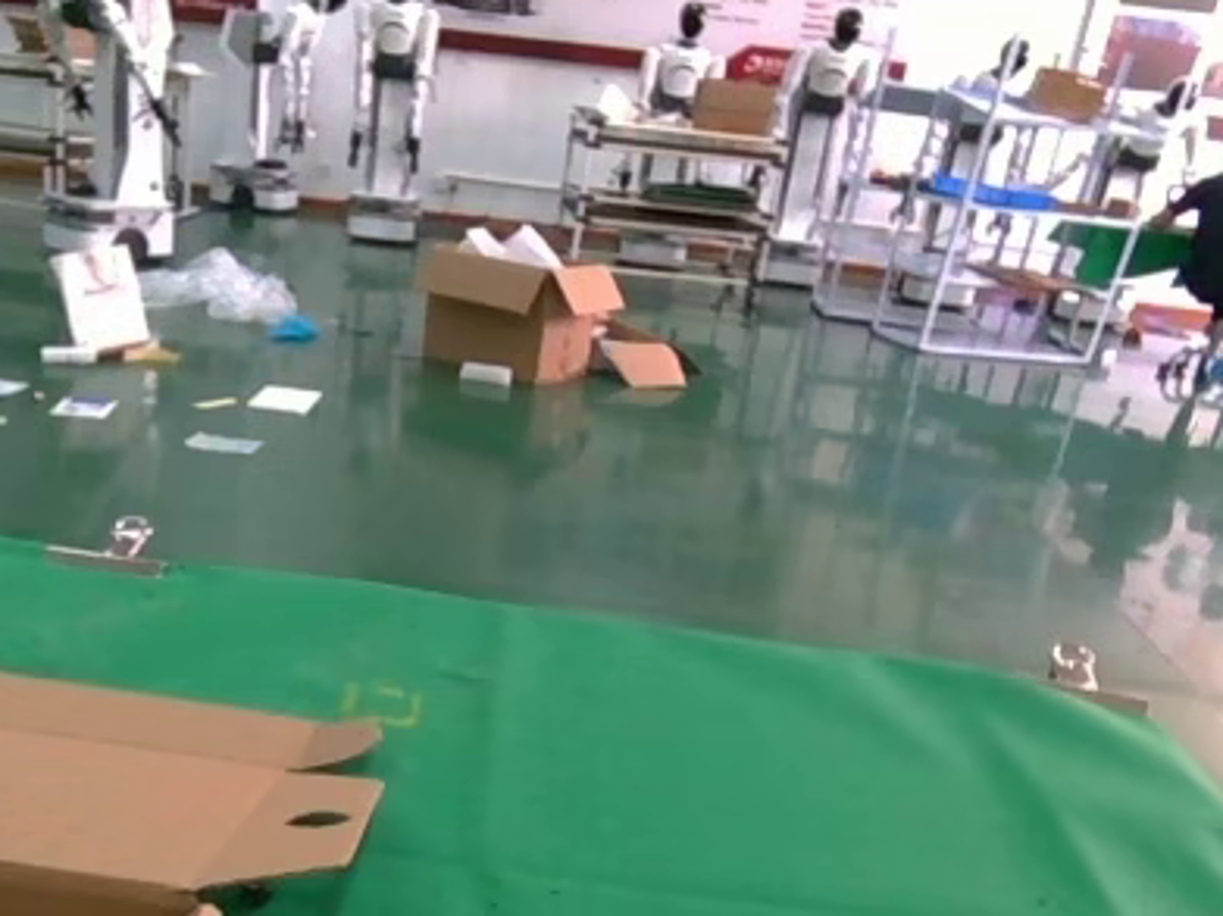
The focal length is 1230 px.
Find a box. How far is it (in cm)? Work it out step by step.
Location: (520, 317)
Opposite edges: (425, 306), (596, 329)
Span in the image = √((596 − 425)² + (329 − 306)²) = 173 px
Physical span ≈ 58.1 cm
Depth = focal length × physical span / span in the image = 1230 × 58.1 / 173 = 413.1 cm
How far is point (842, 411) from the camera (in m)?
4.137
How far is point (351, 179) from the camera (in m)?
5.628
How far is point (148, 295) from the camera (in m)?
4.568
